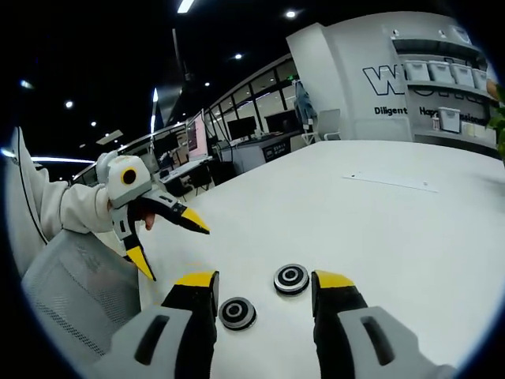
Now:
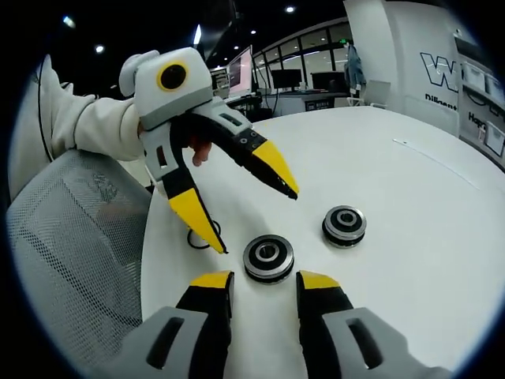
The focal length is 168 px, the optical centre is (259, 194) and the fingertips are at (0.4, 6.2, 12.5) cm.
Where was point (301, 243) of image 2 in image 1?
[260, 298]
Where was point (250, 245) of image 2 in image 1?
[222, 307]
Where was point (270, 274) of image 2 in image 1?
[238, 324]
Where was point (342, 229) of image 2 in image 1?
[287, 283]
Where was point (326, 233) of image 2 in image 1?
[276, 287]
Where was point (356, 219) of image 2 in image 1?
[297, 274]
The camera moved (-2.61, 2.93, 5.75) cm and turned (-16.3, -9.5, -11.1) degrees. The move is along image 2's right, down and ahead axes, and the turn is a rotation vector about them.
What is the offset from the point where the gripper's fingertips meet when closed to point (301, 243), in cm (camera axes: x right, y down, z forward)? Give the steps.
In image 1: (260, 298)
Lens distortion: too large to triangulate
Estimated depth ≈ 15.3 cm
Right of the camera ≈ 4.0 cm
Down from the camera ≈ 4.8 cm
Offset = (right, down, depth) − fingertips = (4.0, 4.8, 15.3) − (0.4, 6.2, 12.5) = (3.6, -1.4, 2.8) cm
Between the fingers? no
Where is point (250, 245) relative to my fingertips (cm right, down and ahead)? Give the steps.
In image 1: (222, 307)
Lens distortion: too large to triangulate
Estimated depth ≈ 13.8 cm
Right of the camera ≈ -0.8 cm
Down from the camera ≈ 4.4 cm
Offset = (right, down, depth) − fingertips = (-0.8, 4.4, 13.8) − (0.4, 6.2, 12.5) = (-1.2, -1.8, 1.3) cm
Between the fingers? maybe
